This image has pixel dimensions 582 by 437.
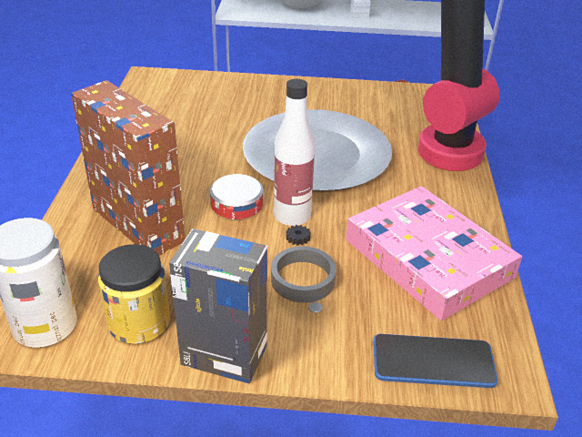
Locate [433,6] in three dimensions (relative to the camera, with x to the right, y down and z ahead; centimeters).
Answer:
(48.9, -72.6, 234.4)

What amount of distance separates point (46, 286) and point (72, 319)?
83mm

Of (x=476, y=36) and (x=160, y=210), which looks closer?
(x=160, y=210)

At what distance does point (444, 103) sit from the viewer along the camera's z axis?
3.775ft

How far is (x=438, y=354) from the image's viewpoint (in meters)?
0.867

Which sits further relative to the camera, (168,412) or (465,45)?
(168,412)

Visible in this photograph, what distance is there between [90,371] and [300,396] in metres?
0.260

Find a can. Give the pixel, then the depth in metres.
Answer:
[236, 197], 1.073 metres

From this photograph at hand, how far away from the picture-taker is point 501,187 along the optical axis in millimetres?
2645

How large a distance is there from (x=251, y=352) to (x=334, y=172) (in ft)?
1.530

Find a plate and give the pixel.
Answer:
(336,148)

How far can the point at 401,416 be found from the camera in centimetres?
83.0

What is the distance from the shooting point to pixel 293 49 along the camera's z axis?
140.80 inches

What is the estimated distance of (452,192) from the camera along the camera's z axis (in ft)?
3.798

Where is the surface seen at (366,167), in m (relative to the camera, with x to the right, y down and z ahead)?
(0.133, -0.090, 1.193)

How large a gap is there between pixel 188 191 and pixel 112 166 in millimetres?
192

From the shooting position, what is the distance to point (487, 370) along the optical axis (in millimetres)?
849

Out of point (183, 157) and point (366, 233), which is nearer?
point (366, 233)

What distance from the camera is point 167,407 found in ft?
5.936
